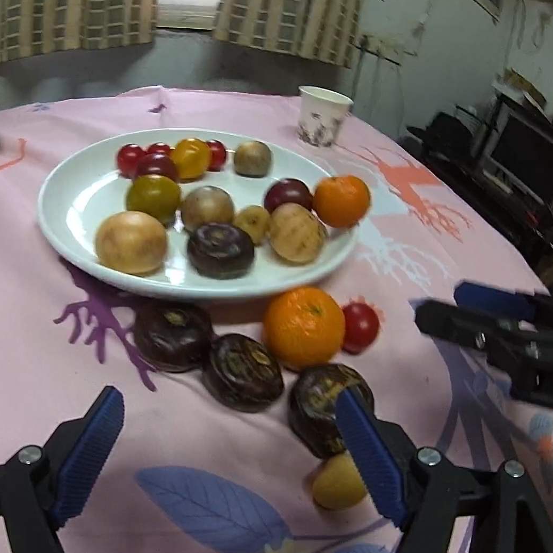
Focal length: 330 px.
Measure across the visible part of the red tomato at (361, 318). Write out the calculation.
Actual size ~ 3.2 cm
Edge pixels: (361, 300), (361, 353)
Size in pixels = 353 - 300 = 53 px
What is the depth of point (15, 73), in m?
0.64
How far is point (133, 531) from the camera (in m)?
0.11
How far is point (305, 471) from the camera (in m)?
0.14
